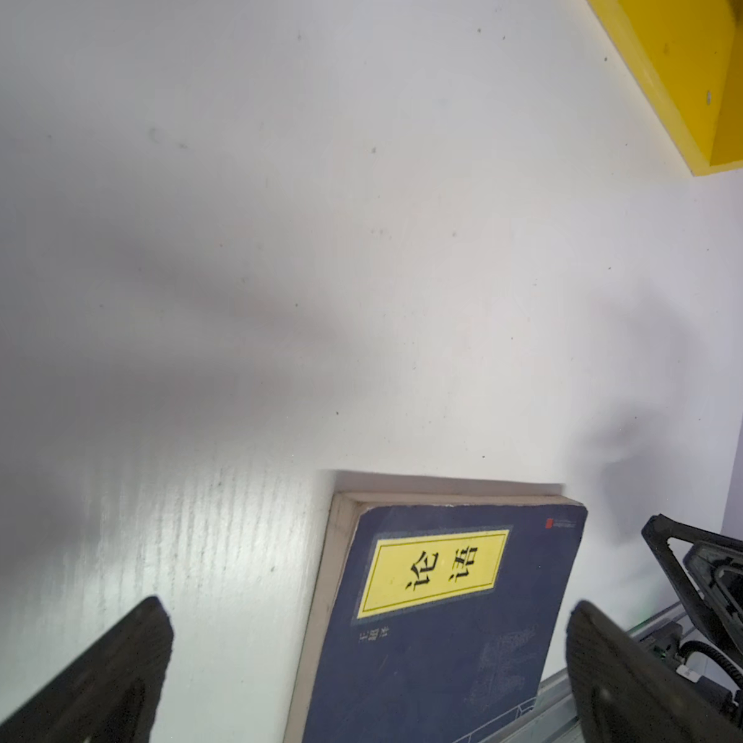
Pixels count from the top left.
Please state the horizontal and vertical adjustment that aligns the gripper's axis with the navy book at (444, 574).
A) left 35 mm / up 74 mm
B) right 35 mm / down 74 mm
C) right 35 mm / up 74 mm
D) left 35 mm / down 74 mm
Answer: B)
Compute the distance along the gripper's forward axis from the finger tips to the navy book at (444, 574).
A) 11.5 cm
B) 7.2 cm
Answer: B)
